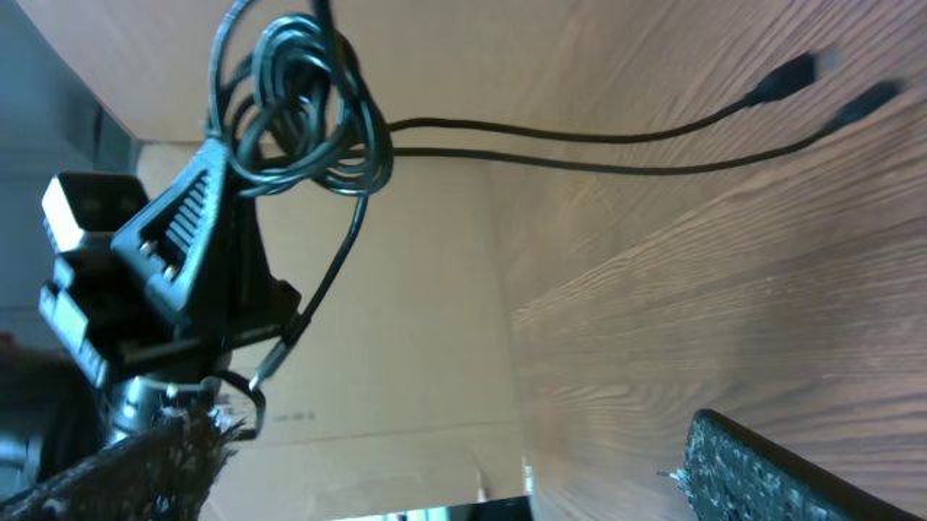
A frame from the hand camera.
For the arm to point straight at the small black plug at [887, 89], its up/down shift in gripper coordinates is 4.7 centimetres up.
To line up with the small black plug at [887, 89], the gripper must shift right.
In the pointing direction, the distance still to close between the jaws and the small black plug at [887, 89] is 23.4 centimetres.
